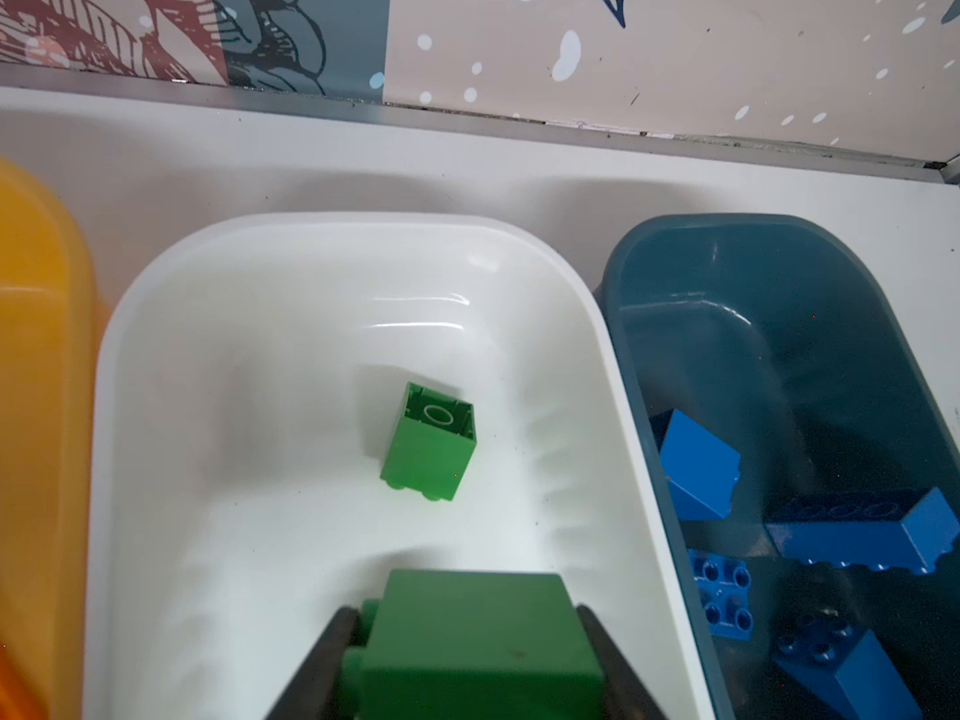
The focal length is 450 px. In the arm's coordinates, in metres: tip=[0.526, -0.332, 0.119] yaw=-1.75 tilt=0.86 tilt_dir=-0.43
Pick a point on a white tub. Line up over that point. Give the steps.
White tub: at (309, 221)
Going straight down, the gripper lands at: (457, 629)
Gap right in the image ~ -0.043 m
Gap up in the image ~ 0.111 m
Image right, in the arm's axes = (cos(yaw), sin(yaw)) = (cos(-1.75), sin(-1.75)) = (-0.178, -0.984)
Image up, in the arm's axes = (-sin(yaw), cos(yaw)) = (0.984, -0.178)
Move = gap right * image right + gap up * image up = -0.043 * (-0.178, -0.984) + 0.111 * (0.984, -0.178) = (0.117, 0.023) m
Target = tip + move = (0.526, -0.332) + (0.117, 0.023) = (0.643, -0.309) m
Length of the move = sqrt(0.117**2 + 0.023**2) = 0.119 m
Lined up to begin with (within 0.02 m)? 0.119 >= 0.02, so no
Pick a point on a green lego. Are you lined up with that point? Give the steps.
Green lego: at (474, 671)
Going straight down, the gripper lands at: (457, 629)
Gap right in the image ~ -0.005 m, ignoring height (the point only appears right of the landing spot because of the viewpoint)
Gap up in the image ~ -0.003 m
Image right, in the arm's axes = (cos(yaw), sin(yaw)) = (cos(-1.75), sin(-1.75)) = (-0.178, -0.984)
Image up, in the arm's axes = (-sin(yaw), cos(yaw)) = (0.984, -0.178)
Move = gap right * image right + gap up * image up = -0.005 * (-0.178, -0.984) + (-0.003) * (0.984, -0.178) = (-0.002, 0.005) m
Target = tip + move = (0.526, -0.332) + (-0.002, 0.005) = (0.524, -0.327) m
Length of the move = sqrt((-0.002)**2 + 0.005**2) = 0.005 m
Lined up (within 0.02 m)? 0.005 < 0.02, so yes
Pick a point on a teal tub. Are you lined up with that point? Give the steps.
Teal tub: at (724, 221)
Going straight down, the gripper lands at: (457, 629)
Gap right in the image ~ 0.137 m
Gap up in the image ~ 0.147 m
Image right, in the arm's axes = (cos(yaw), sin(yaw)) = (cos(-1.75), sin(-1.75)) = (-0.178, -0.984)
Image up, in the arm's axes = (-sin(yaw), cos(yaw)) = (0.984, -0.178)
Move = gap right * image right + gap up * image up = 0.137 * (-0.178, -0.984) + 0.147 * (0.984, -0.178) = (0.120, -0.161) m
Target = tip + move = (0.526, -0.332) + (0.120, -0.161) = (0.646, -0.493) m
Length of the move = sqrt(0.120**2 + (-0.161)**2) = 0.201 m
Lined up (within 0.02 m)? 0.201 >= 0.02, so no
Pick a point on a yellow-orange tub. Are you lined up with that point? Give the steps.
Yellow-orange tub: at (79, 291)
Going straight down, the gripper lands at: (457, 629)
Gap right in the image ~ -0.099 m
Gap up in the image ~ 0.078 m
Image right, in the arm's axes = (cos(yaw), sin(yaw)) = (cos(-1.75), sin(-1.75)) = (-0.178, -0.984)
Image up, in the arm's axes = (-sin(yaw), cos(yaw)) = (0.984, -0.178)
Move = gap right * image right + gap up * image up = -0.099 * (-0.178, -0.984) + 0.078 * (0.984, -0.178) = (0.094, 0.084) m
Target = tip + move = (0.526, -0.332) + (0.094, 0.084) = (0.620, -0.248) m
Length of the move = sqrt(0.094**2 + 0.084**2) = 0.126 m
Lined up (within 0.02 m)? 0.126 >= 0.02, so no
